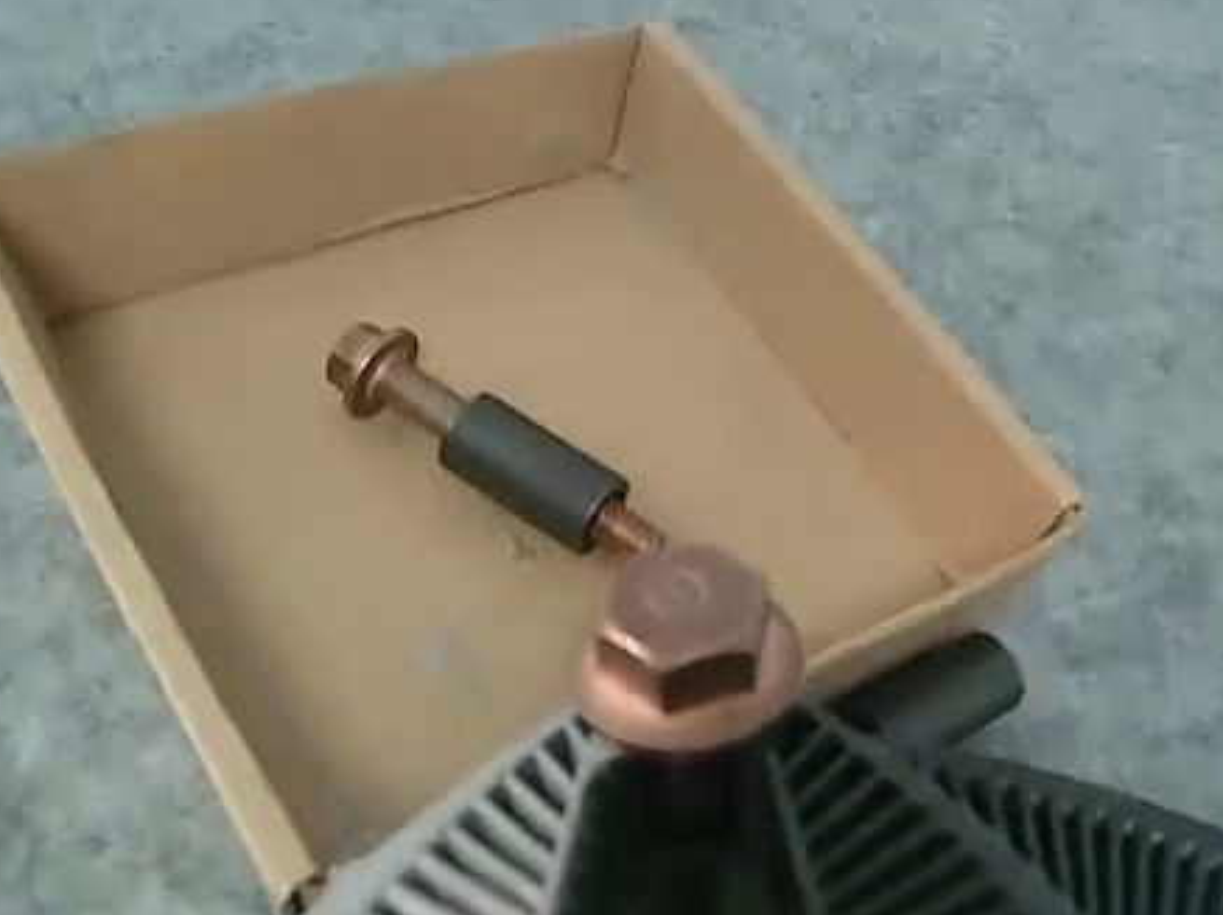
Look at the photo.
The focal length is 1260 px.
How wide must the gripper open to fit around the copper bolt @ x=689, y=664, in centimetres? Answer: 2.0 centimetres
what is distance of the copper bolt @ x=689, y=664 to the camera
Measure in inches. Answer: 4.4 inches
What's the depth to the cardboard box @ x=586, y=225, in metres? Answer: 0.281 metres
